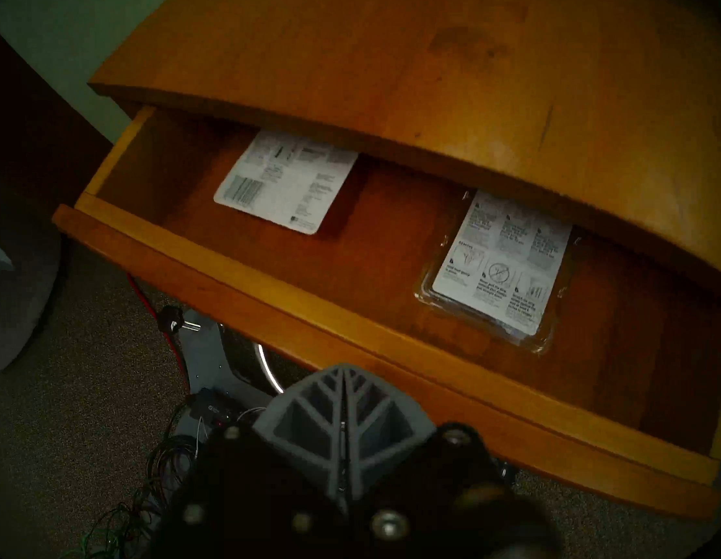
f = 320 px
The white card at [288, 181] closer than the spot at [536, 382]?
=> no
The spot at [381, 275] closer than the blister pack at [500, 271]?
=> no
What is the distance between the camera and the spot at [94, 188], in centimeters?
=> 20.1
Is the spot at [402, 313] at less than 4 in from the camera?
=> no
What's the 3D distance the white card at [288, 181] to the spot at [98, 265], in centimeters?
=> 100.0
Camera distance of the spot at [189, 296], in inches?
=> 6.5
